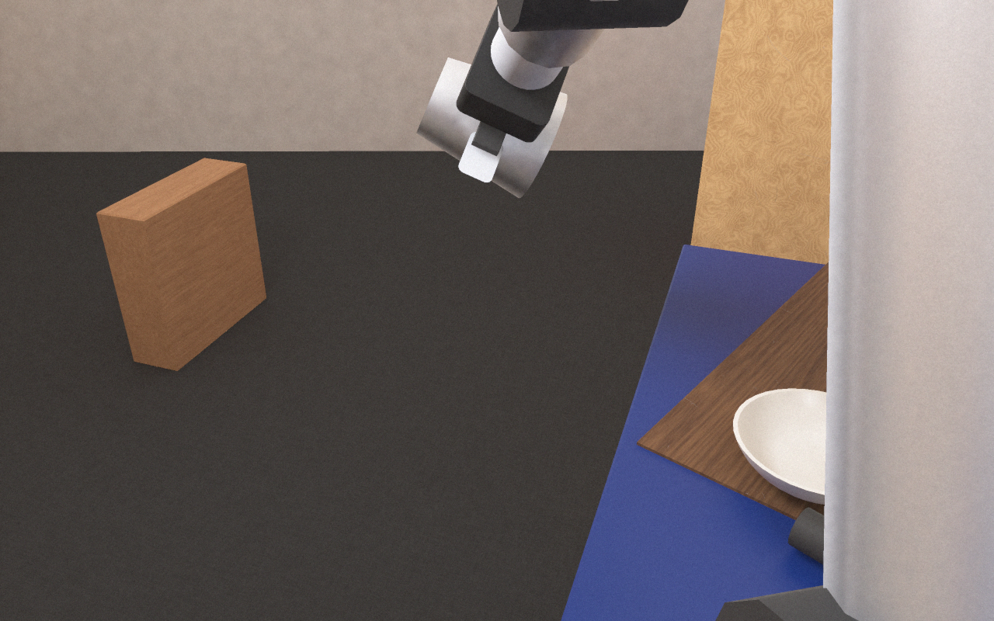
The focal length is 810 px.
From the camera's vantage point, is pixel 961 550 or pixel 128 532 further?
pixel 128 532

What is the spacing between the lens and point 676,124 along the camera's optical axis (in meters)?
3.87

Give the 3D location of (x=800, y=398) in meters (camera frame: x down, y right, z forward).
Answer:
(0.062, 0.213, 0.569)

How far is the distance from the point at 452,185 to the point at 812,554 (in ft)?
10.29

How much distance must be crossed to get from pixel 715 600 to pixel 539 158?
1.037 ft

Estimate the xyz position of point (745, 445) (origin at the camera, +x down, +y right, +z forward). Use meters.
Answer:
(0.089, 0.163, 0.531)

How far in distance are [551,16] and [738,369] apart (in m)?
0.35

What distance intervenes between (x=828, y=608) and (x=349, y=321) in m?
2.38

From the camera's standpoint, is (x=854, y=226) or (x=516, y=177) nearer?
(x=854, y=226)

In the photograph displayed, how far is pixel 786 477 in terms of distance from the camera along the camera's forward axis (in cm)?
52.8

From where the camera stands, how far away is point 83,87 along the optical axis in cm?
368.6

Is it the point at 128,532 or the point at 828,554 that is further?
the point at 128,532

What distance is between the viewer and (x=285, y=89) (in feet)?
12.21

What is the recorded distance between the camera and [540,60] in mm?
472

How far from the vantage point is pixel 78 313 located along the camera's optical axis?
2.52 metres

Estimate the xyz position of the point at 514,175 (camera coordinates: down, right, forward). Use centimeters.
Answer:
(-10.0, 1.3, 59.7)

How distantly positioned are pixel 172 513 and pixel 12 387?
2.464 ft

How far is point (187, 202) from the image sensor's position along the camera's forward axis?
2161 millimetres

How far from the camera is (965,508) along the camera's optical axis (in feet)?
0.45

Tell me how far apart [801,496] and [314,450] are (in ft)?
5.28

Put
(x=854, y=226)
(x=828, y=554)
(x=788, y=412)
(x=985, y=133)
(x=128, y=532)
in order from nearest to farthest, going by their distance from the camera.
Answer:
1. (x=985, y=133)
2. (x=854, y=226)
3. (x=828, y=554)
4. (x=788, y=412)
5. (x=128, y=532)

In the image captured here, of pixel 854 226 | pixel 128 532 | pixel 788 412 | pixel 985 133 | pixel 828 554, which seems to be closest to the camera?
pixel 985 133

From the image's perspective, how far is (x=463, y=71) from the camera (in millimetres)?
586
